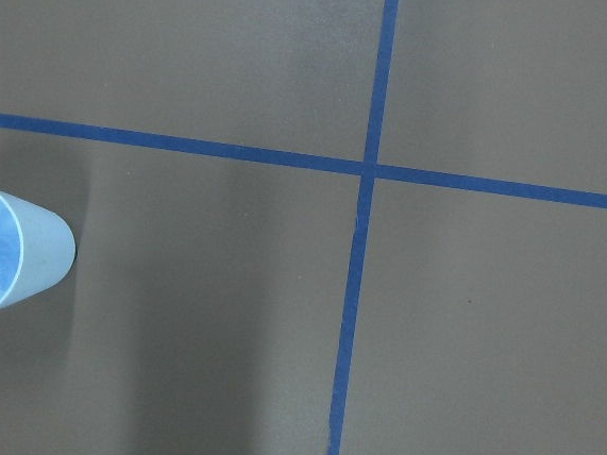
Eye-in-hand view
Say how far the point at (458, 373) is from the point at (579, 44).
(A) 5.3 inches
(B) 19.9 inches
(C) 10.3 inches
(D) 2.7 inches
(C)
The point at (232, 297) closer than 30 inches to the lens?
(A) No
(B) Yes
(B)
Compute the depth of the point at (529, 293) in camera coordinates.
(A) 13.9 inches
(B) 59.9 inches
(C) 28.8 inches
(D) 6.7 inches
(A)
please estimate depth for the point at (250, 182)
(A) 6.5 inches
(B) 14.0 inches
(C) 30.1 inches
(B)
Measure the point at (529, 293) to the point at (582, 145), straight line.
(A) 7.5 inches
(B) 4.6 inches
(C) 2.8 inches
(B)
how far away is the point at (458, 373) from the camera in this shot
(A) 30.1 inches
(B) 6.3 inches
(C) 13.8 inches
(C)
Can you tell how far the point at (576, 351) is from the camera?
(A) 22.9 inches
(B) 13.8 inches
(B)
